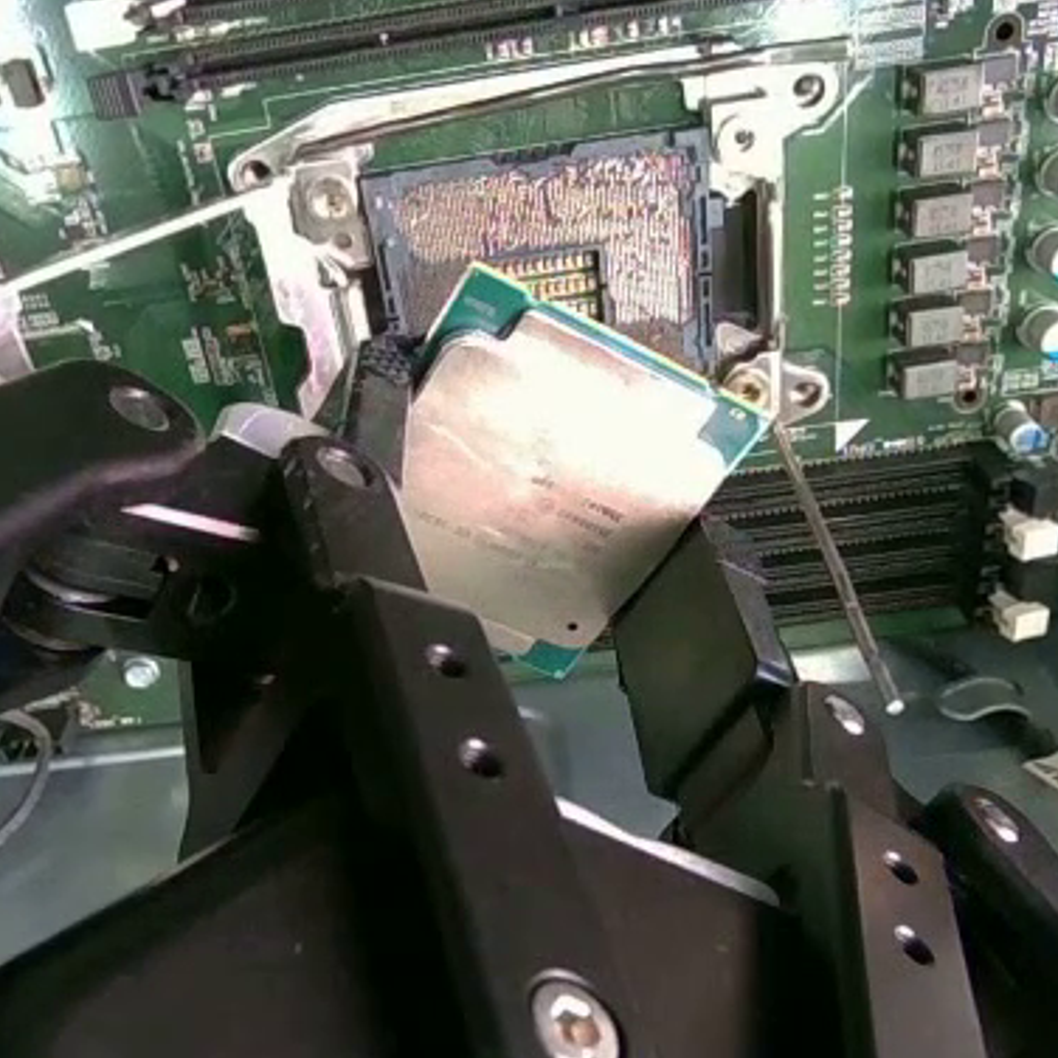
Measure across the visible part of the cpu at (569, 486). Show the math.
Actual size ≈ 4.1 cm
Edge pixels: (416, 400), (673, 544)
Size in pixels = √((673 - 416)² + (544 - 400)²) = 295 px
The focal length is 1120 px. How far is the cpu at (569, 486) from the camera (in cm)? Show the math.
Distance = focal length · actual size / size in pixels = 1120 · 4.1 / 295 = 15.6 cm
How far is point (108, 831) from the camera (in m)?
0.23
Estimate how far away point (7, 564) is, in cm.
9.1
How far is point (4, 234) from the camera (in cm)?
19.7
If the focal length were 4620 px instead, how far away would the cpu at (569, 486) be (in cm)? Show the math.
Distance = focal length · actual size / size in pixels = 4620 · 4.1 / 295 = 64.2 cm
